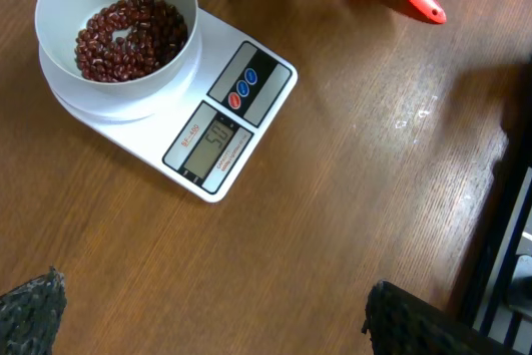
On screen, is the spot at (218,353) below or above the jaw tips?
below

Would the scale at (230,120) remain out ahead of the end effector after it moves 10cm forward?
yes

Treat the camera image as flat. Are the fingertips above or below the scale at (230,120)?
below

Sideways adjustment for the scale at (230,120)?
0.9cm to the right

